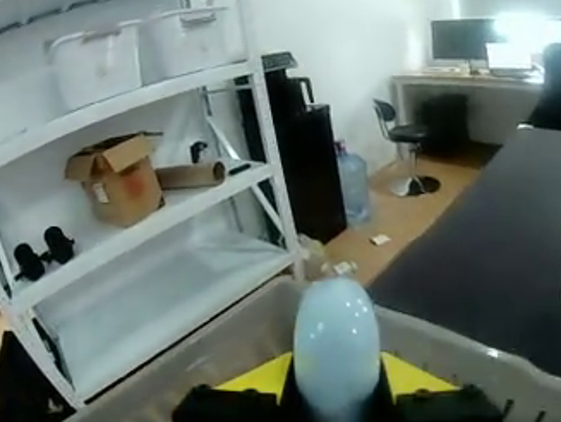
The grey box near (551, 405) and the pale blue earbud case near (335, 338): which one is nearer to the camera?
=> The pale blue earbud case is closer.
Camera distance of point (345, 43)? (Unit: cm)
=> Estimated at 212.1 cm.
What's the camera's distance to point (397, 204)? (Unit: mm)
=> 2104 mm from the camera.
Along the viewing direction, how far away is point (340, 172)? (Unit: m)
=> It's about 1.888 m away.
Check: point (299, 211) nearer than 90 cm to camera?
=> no
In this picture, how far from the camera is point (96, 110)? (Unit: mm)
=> It's 940 mm away.
